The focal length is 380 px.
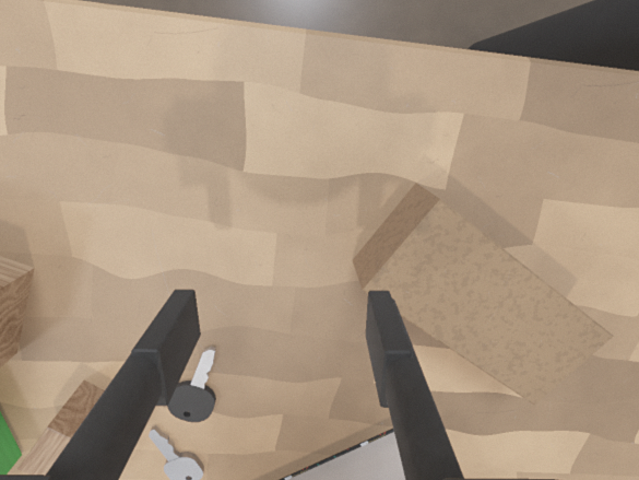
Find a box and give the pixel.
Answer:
(476, 296)

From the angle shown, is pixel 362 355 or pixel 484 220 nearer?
pixel 484 220

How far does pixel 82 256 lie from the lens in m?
0.170

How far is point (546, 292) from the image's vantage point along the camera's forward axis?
0.497ft

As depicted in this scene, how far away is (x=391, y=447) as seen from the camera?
0.674 ft

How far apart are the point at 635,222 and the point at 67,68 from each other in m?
0.253

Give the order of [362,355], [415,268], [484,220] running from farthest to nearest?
[362,355], [484,220], [415,268]

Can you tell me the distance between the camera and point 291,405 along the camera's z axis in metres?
0.205

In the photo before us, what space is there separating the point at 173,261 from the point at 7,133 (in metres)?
0.082

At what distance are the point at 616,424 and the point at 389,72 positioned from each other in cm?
23.6

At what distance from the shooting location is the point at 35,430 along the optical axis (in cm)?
20.2

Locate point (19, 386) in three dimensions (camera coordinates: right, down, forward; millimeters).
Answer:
(-157, 77, 192)

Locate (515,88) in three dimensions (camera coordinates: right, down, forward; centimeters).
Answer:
(7.9, -6.1, 15.6)

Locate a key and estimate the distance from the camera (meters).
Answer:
(177, 461), 0.209 meters

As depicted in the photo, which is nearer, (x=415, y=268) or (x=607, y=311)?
(x=415, y=268)

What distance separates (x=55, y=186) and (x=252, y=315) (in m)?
0.103

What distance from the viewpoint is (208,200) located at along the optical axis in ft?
0.540

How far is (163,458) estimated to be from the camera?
0.699ft

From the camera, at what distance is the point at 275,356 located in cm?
19.4
